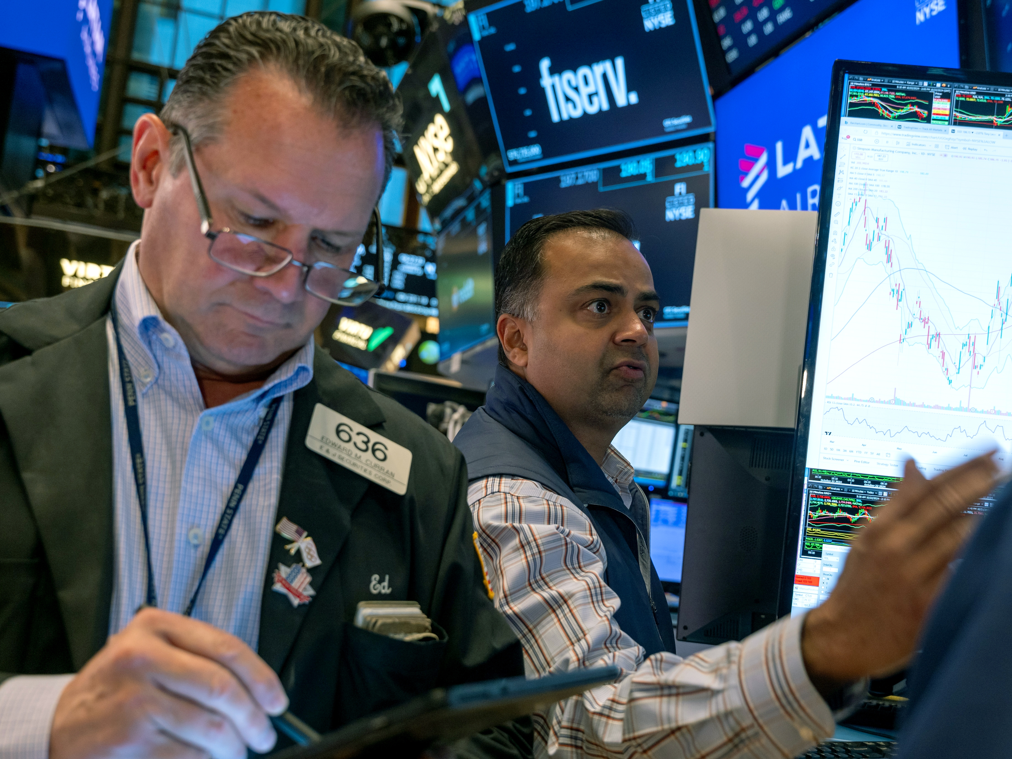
What's the z-distance of the computer monitor at (947, 275) from the camera? Measure in millimetres. Format: JSON
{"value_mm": 1223}

The eyeglasses is how far from the camera? Measure in millimetres. Format: JSON
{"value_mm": 963}

How far away does the blue lanyard sit from the point where this was shot? Measure in millimetres. Format: JSON
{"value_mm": 913}

Less than 2000 mm from the camera: is that where point (26, 719) is? Format: JSON
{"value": true}

Need depth of point (153, 349) from the camera. Measure in millimetres. Format: JSON
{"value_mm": 951}

Estimate how far the blue lanyard at (142, 471) lies from the computer monitor at (947, 275) in the physical scene. Measure in millimetres. Format: JSON
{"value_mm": 748}

